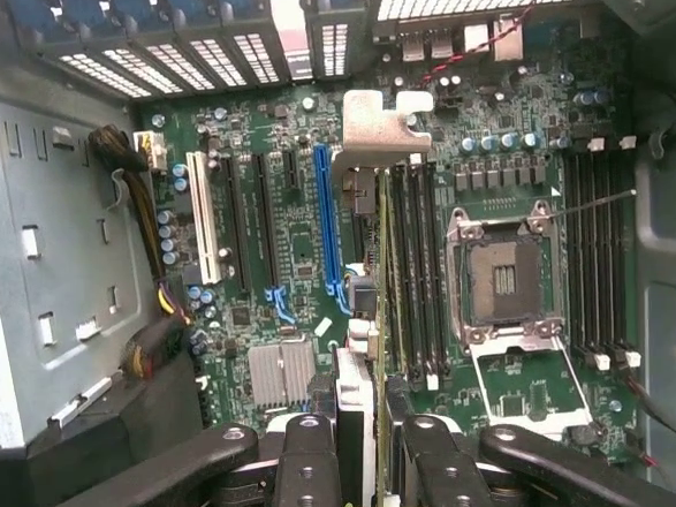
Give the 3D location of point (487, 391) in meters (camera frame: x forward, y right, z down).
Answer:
(0.321, 0.106, 0.097)

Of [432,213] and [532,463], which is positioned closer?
[532,463]

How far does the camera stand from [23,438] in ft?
0.561

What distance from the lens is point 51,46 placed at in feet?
0.623

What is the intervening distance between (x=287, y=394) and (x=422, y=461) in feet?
0.780

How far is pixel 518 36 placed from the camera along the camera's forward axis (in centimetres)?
26.6

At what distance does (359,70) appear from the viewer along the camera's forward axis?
0.290 meters

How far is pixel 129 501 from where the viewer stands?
75 mm

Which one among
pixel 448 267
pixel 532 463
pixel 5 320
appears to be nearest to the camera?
pixel 532 463

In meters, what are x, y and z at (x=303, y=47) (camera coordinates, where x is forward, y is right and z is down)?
(0.229, -0.018, -0.105)

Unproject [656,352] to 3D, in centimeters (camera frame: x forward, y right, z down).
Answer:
(30.2, 21.2, 6.5)

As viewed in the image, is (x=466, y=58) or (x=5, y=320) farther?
(x=466, y=58)

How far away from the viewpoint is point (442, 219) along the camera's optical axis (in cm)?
30.6

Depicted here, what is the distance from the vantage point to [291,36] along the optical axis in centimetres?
21.3

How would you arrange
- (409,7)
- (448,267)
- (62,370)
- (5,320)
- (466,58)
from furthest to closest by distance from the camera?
1. (448,267)
2. (466,58)
3. (409,7)
4. (62,370)
5. (5,320)

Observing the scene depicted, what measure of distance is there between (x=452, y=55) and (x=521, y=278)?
15.2 cm

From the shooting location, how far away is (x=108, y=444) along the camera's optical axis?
0.641ft

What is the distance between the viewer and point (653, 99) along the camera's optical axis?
282 millimetres

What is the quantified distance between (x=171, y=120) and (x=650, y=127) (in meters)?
0.310

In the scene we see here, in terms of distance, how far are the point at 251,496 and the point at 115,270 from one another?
0.202 m

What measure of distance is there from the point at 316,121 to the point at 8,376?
0.712 ft

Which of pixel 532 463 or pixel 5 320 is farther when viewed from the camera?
pixel 5 320

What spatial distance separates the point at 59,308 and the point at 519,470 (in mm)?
198
